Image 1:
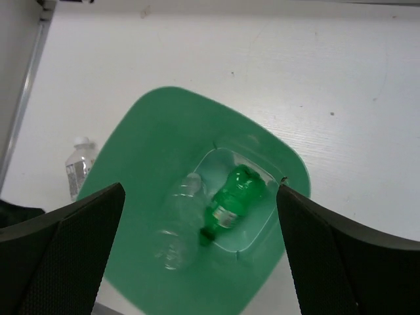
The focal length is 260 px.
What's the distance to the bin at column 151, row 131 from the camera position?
31.0 centimetres

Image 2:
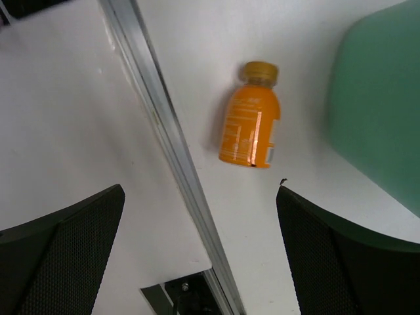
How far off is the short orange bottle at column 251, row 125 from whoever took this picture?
26.9 centimetres

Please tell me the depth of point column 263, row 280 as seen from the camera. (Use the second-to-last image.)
24.2 centimetres

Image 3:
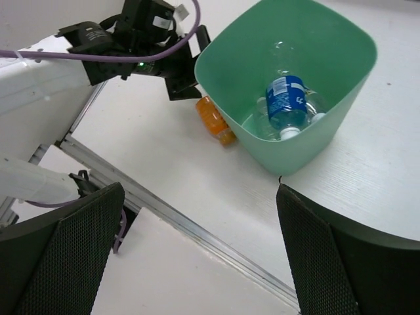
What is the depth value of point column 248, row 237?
54.6 centimetres

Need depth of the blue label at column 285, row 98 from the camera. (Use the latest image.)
39.6 centimetres

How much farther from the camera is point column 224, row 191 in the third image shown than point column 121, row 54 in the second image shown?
30.4 centimetres

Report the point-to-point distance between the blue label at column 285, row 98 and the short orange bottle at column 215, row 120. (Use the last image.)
21.6 centimetres

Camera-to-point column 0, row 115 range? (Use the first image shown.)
66.2 centimetres

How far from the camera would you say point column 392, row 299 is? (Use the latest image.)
5.9 centimetres

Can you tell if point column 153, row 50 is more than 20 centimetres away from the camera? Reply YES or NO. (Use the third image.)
YES

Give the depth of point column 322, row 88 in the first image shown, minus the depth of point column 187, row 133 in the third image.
-19.7 centimetres

